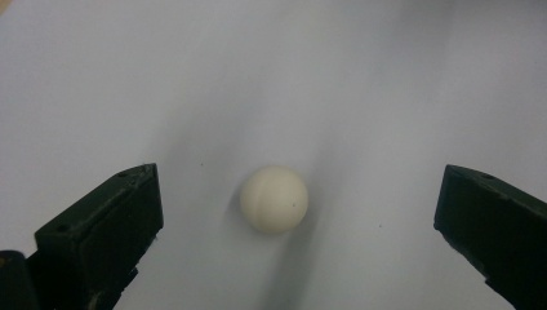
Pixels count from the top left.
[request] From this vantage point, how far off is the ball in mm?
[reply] approximately 147 millimeters
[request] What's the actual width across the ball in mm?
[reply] approximately 38 millimeters
